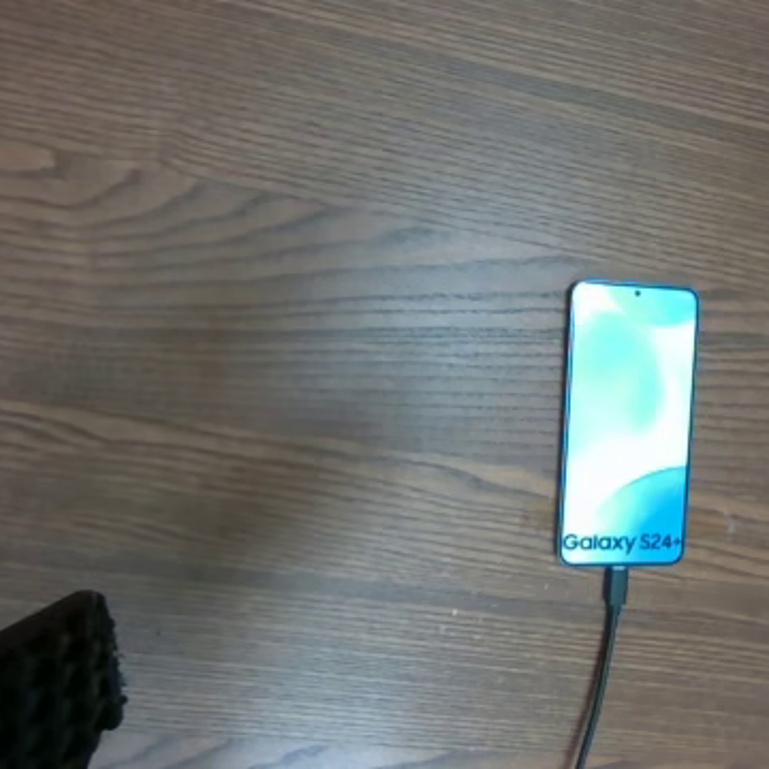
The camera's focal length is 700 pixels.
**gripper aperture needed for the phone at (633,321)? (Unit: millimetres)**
75 millimetres.

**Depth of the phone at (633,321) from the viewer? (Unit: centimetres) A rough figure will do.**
38 centimetres.

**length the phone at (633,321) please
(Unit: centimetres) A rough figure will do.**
16 centimetres.

